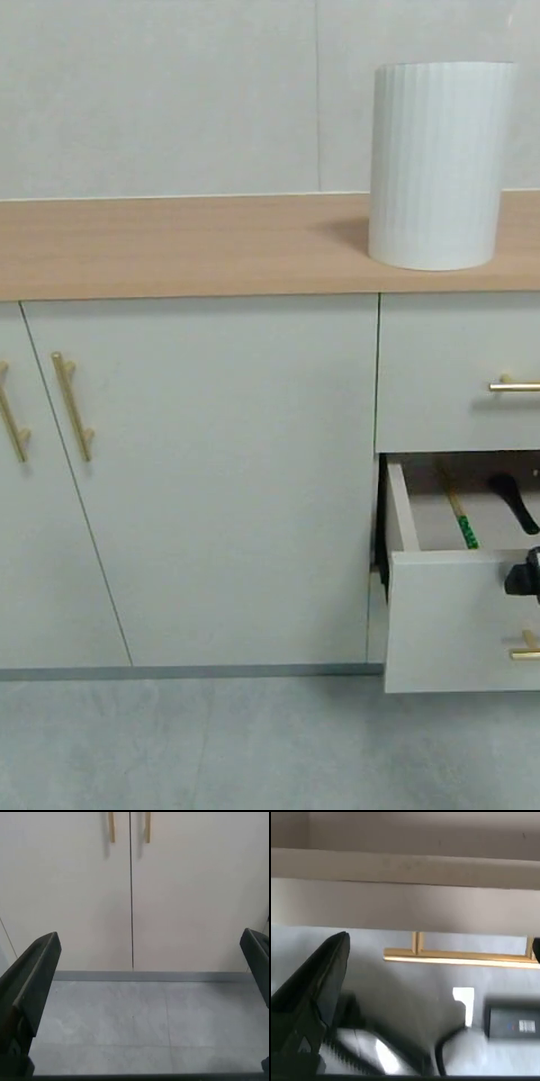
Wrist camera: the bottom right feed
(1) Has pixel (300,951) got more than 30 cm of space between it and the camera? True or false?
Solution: true
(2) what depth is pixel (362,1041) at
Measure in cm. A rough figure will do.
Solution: 44 cm
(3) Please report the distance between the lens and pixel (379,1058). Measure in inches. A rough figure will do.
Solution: 17 in
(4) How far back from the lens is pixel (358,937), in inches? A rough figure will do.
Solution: 26 in
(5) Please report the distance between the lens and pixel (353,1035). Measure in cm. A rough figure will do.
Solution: 44 cm
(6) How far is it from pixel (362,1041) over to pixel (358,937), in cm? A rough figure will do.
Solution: 29 cm
